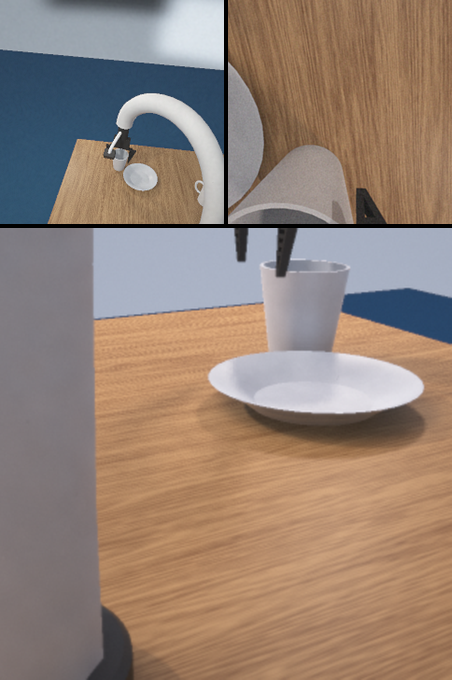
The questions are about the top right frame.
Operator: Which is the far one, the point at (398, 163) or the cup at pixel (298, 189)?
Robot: The point at (398, 163).
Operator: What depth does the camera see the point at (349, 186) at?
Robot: 208 mm.
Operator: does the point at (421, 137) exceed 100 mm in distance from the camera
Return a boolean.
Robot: True
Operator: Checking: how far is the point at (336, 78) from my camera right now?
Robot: 180 mm.
